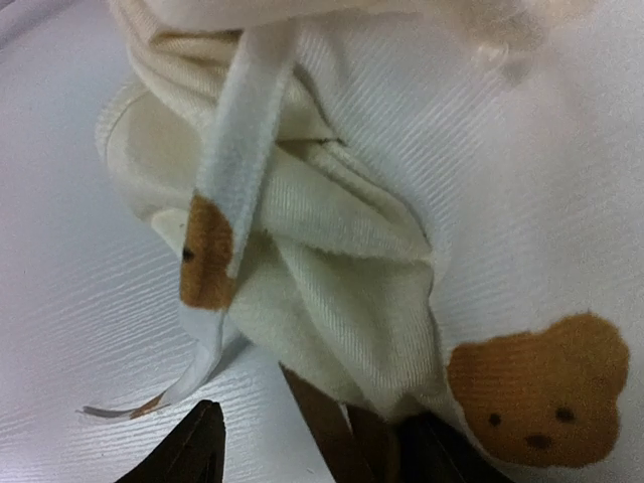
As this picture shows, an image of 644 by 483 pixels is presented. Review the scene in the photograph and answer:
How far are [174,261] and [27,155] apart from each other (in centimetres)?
16.7

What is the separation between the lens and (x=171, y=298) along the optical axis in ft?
0.592

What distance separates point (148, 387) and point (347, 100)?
0.179 m

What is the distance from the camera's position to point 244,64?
0.064 metres

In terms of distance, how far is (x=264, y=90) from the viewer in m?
0.066

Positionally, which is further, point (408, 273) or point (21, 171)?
point (21, 171)

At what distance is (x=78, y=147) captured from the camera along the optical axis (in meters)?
0.203

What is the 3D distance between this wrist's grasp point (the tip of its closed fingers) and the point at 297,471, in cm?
9.8

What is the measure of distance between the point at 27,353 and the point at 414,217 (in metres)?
0.243

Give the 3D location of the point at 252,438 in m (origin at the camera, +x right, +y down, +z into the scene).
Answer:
(-0.034, 0.105, 0.163)

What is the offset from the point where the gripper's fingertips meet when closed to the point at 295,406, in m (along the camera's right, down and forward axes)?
(-0.010, 0.034, 0.075)

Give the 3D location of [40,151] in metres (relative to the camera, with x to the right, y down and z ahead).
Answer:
(-0.211, -0.070, 0.202)

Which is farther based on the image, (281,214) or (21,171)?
(21,171)

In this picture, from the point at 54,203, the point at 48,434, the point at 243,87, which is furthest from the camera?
the point at 54,203

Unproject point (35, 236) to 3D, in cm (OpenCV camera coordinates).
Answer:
(-19.3, -0.4, 18.5)

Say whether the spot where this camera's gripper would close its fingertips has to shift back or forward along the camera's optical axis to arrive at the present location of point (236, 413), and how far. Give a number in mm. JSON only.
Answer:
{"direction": "forward", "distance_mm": 73}

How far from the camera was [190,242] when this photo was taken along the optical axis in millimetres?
71

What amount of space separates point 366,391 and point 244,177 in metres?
0.053

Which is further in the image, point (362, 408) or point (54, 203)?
point (54, 203)

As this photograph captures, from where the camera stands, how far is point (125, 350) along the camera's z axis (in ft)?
0.562

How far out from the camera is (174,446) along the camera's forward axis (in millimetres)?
67

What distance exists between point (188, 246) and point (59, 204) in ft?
0.630

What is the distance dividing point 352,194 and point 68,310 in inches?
7.76

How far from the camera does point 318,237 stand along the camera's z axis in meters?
0.072

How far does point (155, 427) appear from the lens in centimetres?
16.1

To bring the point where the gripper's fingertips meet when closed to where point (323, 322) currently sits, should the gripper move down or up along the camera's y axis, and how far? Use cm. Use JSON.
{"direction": "up", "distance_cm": 3.5}

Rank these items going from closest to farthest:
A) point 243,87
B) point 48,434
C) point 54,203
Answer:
1. point 243,87
2. point 48,434
3. point 54,203
